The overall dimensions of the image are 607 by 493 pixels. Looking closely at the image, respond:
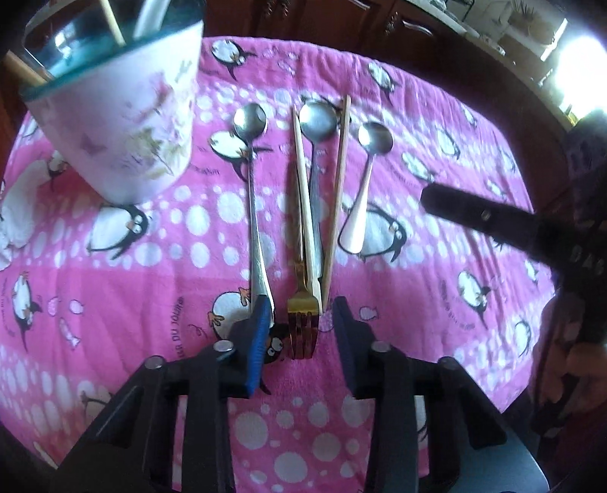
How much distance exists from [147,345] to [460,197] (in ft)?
0.60

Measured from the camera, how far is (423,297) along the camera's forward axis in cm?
15.5

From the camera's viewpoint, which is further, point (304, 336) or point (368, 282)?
point (368, 282)

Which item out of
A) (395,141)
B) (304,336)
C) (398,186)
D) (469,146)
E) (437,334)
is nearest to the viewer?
(304,336)

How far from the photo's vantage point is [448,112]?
264 mm

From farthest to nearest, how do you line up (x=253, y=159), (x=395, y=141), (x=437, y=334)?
(x=395, y=141)
(x=253, y=159)
(x=437, y=334)

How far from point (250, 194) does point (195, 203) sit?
40 millimetres

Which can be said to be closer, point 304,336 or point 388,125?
point 304,336

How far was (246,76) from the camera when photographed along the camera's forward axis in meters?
0.20

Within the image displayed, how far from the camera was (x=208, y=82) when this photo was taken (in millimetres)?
190

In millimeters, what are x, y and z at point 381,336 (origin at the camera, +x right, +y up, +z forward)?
(52, -57, 136)

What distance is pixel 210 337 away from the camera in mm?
115

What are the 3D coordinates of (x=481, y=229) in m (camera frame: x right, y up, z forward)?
(0.088, 0.009, 0.088)

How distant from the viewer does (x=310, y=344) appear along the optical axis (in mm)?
120

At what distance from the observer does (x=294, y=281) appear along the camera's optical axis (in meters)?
0.14

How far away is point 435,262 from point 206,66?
0.991 ft

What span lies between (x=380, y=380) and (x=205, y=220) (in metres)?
0.13

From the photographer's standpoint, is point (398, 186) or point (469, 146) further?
point (469, 146)

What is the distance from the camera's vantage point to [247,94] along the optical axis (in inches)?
8.01

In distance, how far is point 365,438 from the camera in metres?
0.10

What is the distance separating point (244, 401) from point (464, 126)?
447 mm

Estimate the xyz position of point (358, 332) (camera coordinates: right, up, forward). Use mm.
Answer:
(24, -34, 89)
